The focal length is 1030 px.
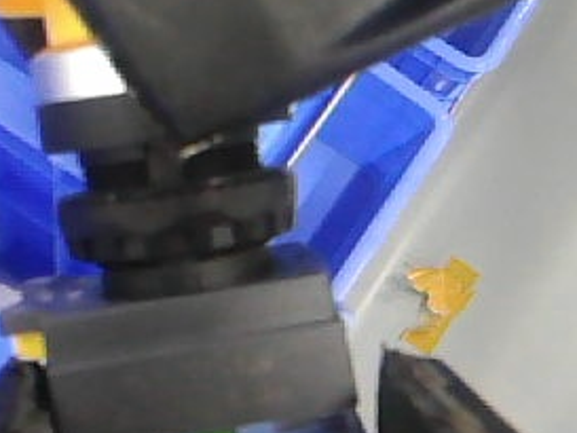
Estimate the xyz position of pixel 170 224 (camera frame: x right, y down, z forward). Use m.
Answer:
(-0.013, 0.001, 0.115)

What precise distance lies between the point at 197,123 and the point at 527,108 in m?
1.394

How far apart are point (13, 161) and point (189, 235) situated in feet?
0.555

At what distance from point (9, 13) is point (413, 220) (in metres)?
1.257

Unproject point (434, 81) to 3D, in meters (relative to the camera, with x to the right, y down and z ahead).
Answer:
(0.140, -0.130, 1.008)

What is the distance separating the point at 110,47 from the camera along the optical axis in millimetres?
97

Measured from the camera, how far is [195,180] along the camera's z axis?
0.117 metres

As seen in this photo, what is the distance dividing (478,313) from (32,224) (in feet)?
3.472

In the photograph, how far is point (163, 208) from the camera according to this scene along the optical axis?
0.114m

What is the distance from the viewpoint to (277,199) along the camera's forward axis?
0.120m

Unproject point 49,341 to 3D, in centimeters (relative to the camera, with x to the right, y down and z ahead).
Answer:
(-2.6, 1.4, 11.3)

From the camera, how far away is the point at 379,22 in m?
0.095

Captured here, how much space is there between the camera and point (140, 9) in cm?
9.3

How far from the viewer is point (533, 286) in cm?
134.0

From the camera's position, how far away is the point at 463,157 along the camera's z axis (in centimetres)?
140.5

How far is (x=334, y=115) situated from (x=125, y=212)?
95.0 cm

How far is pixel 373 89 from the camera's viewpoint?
98.9 centimetres
